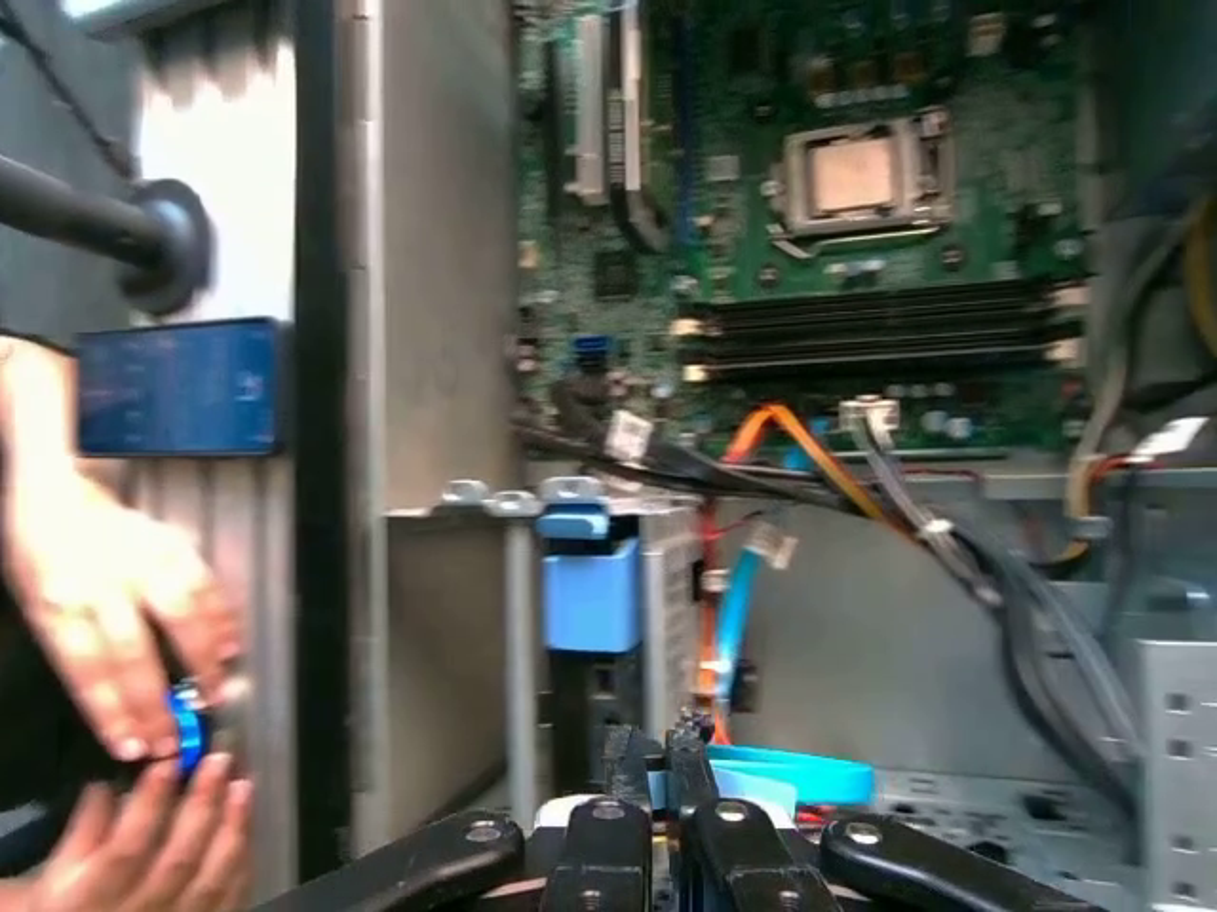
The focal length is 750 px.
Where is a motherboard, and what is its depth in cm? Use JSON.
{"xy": [805, 204], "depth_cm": 32.6}
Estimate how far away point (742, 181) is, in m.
0.339
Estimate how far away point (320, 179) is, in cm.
21.8
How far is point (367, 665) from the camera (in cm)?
21.6
